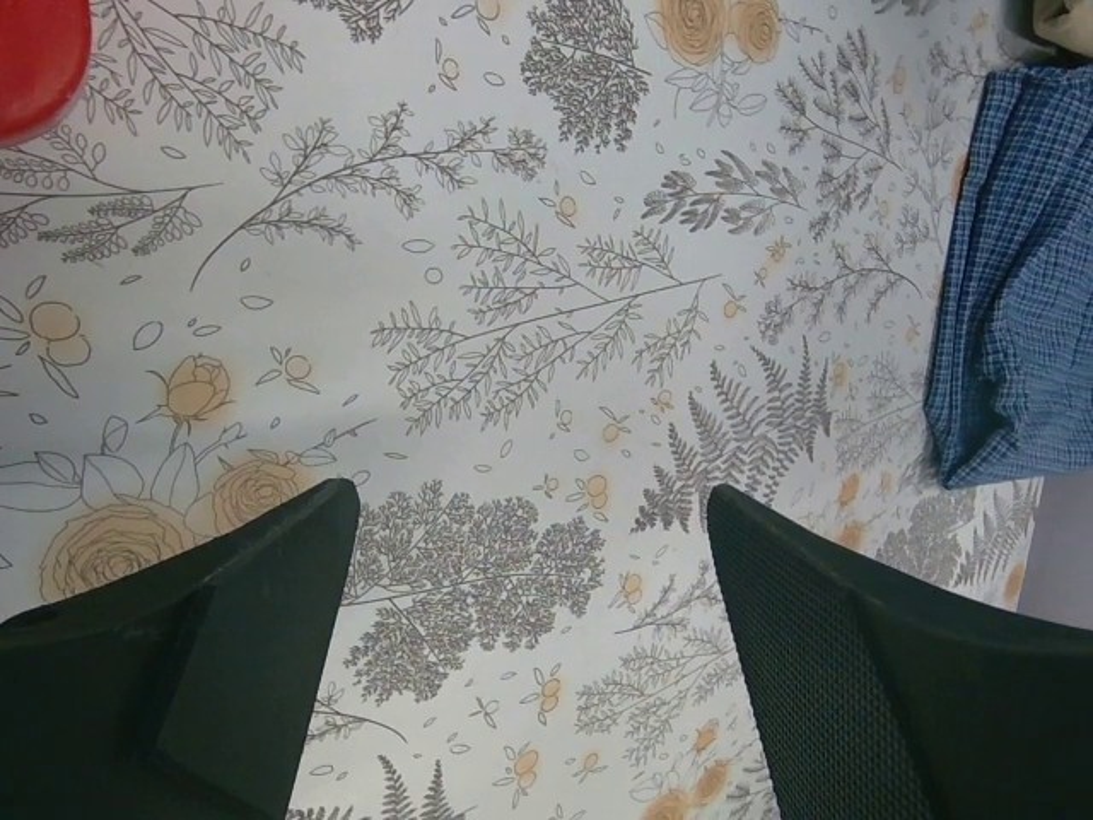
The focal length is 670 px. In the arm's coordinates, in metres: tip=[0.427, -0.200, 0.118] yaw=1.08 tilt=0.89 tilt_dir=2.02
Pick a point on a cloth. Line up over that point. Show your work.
Cloth: at (1011, 383)
Going straight down, the gripper lands at: (360, 423)
Offset right in the picture ~ 0.430 m
Offset up in the picture ~ -0.017 m, ignoring height (the point only appears above the landing spot because of the viewpoint)
Picture right, in the arm's axes = (cos(yaw), sin(yaw)) = (cos(1.08), sin(1.08)) = (0.471, 0.882)
Picture up, in the arm's axes = (-sin(yaw), cos(yaw)) = (-0.882, 0.471)
Move = offset right * picture right + offset up * picture up = 0.430 * (0.471, 0.882) + (-0.017) * (-0.882, 0.471) = (0.218, 0.371) m
Goal = tip + move = (0.427, -0.200) + (0.218, 0.371) = (0.645, 0.171) m
Distance to move = sqrt(0.218**2 + 0.371**2) = 0.430 m
Lined up to begin with (within 0.02 m)? 0.430 >= 0.02, so no
